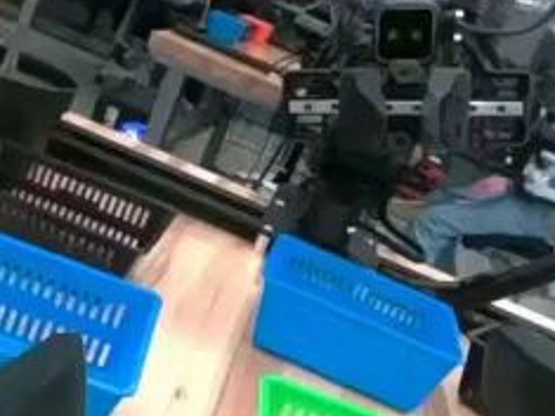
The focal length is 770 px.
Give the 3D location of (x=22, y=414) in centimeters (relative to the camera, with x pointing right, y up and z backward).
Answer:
(-2.7, -2.2, -7.8)

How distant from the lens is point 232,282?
65.2 centimetres

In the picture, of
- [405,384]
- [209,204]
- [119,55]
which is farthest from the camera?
[119,55]

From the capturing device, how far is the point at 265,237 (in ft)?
2.504

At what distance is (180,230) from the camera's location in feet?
2.357

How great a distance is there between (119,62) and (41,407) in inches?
187.58

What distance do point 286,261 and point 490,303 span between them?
29.1 centimetres

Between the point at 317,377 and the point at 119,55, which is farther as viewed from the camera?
the point at 119,55

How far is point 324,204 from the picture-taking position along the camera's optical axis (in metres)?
0.759

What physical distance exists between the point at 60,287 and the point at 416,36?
34.1cm

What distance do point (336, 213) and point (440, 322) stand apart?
17.8 centimetres

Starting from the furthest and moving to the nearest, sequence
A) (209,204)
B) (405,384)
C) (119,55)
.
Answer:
(119,55)
(209,204)
(405,384)

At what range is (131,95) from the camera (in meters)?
3.024

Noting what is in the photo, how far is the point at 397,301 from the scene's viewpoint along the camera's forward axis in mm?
634

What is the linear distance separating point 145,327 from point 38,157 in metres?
0.243

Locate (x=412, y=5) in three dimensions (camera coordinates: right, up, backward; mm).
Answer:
(101, 154, -600)

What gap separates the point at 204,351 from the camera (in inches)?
20.32

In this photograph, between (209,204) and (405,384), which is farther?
(209,204)

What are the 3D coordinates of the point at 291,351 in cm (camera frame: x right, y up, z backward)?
(0.9, -10.5, -55.8)

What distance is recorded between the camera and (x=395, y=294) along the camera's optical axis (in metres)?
0.634

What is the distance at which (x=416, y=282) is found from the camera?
0.794 meters

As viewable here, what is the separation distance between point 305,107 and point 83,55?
14.125 feet
